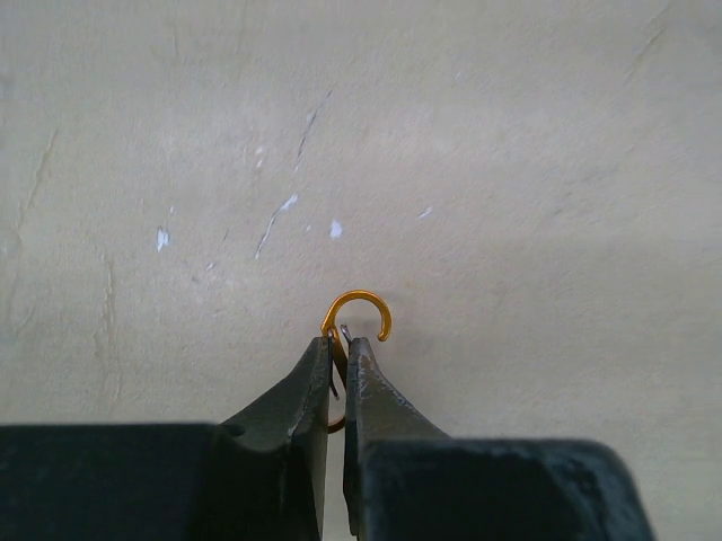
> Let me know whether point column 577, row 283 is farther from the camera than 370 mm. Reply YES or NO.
NO
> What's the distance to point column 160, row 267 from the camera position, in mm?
around 179 mm
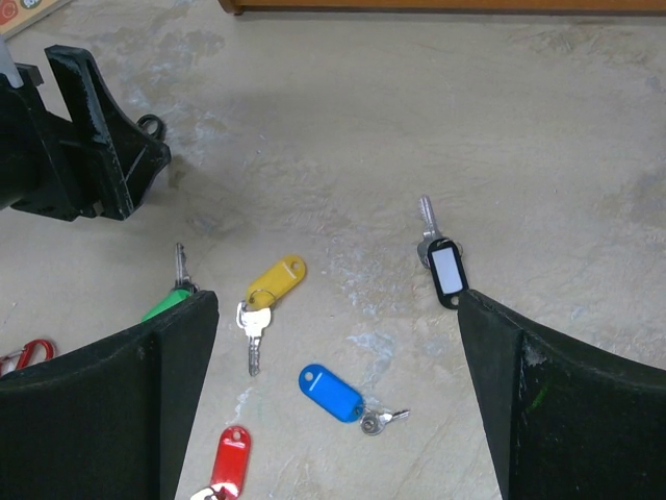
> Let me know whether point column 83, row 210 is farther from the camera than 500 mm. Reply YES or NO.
NO
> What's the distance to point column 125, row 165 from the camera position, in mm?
around 267 mm
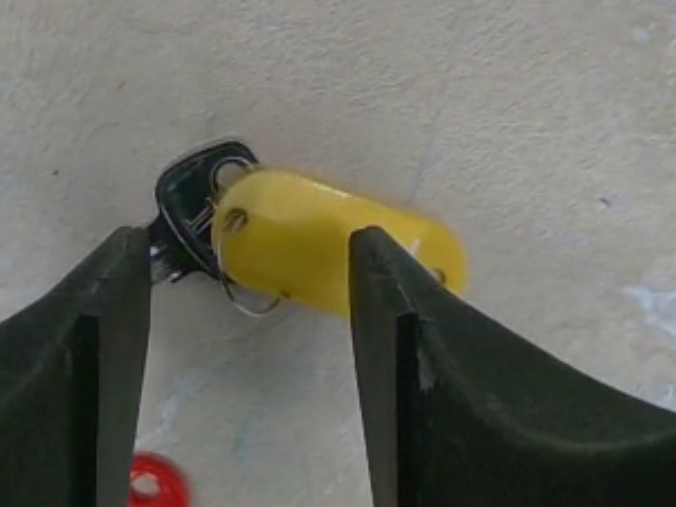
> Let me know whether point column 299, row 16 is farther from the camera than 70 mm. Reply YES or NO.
YES
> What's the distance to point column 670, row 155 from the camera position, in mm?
around 169 mm
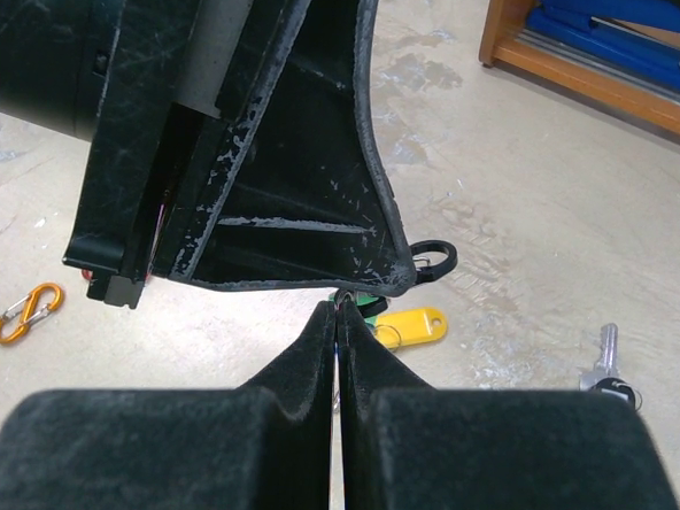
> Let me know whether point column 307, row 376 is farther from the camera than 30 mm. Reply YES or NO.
YES
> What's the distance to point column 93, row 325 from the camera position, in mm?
around 300 mm
